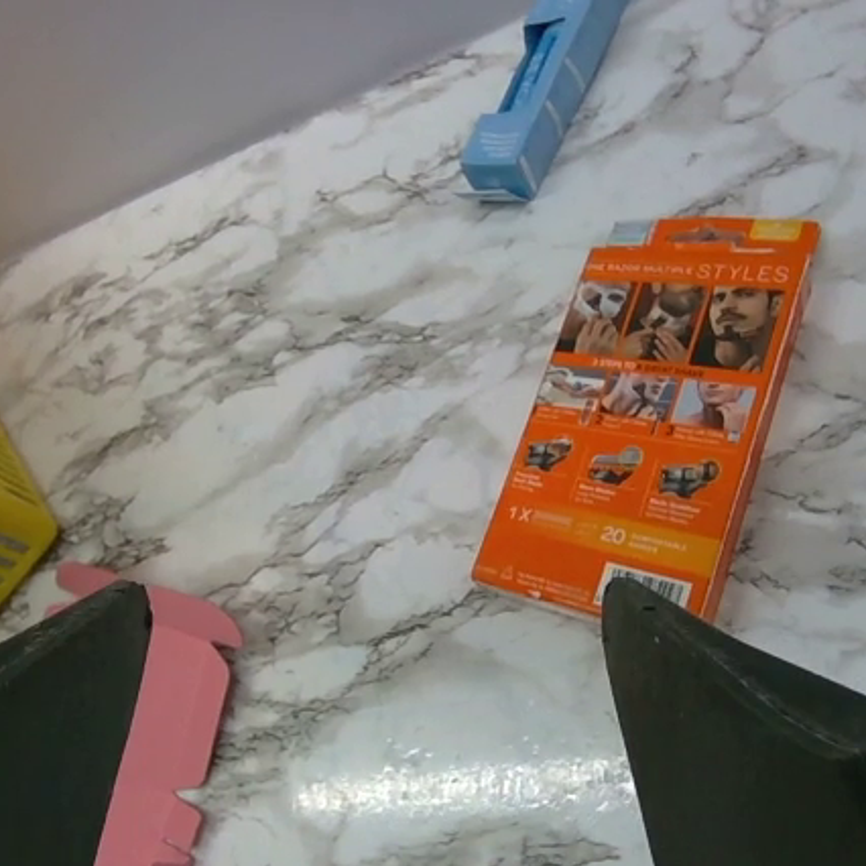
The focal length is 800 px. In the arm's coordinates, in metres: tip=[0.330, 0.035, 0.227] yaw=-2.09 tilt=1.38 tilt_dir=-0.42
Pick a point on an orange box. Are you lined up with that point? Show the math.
Orange box: at (635, 462)
Going straight down, the gripper lands at: (644, 760)
Error right in the picture ≈ 0.021 m
Error up in the picture ≈ 0.114 m
Picture right, in the arm's axes = (cos(yaw), sin(yaw)) = (cos(-2.09), sin(-2.09)) = (-0.496, -0.868)
Picture up, in the arm's axes = (-sin(yaw), cos(yaw)) = (0.868, -0.496)
Move = error right × picture right + error up × picture up = 0.021 × (-0.496, -0.868) + 0.114 × (0.868, -0.496) = (0.089, -0.075) m
Goal = tip + move = (0.330, 0.035) + (0.089, -0.075) = (0.419, -0.040) m
Distance to move = √(0.089² + (-0.075)²) = 0.116 m
Lined up (within 0.02 m)? 0.116 ≥ 0.02, so no
